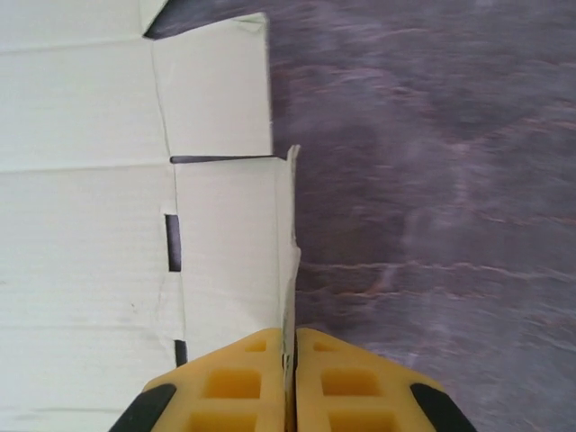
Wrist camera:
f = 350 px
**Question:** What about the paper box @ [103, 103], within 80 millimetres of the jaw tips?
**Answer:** no

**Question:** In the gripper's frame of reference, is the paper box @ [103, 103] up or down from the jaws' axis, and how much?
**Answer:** 54 millimetres up

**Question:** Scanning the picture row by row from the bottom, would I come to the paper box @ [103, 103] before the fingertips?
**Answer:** no

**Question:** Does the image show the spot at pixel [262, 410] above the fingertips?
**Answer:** no

